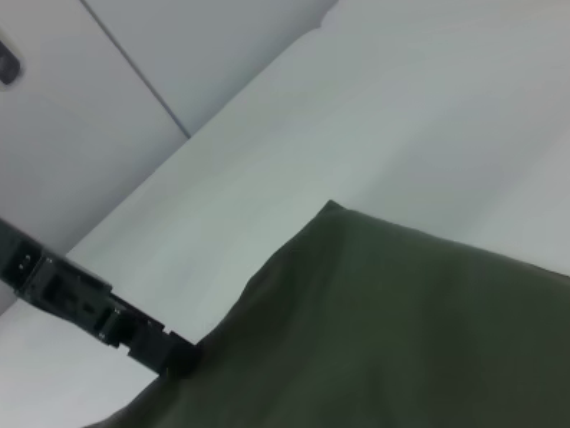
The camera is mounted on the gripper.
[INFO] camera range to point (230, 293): 54.5 cm
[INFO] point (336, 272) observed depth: 46.0 cm
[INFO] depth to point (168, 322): 56.4 cm
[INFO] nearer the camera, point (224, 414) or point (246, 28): point (224, 414)
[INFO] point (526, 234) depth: 40.9 cm
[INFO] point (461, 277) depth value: 40.8 cm
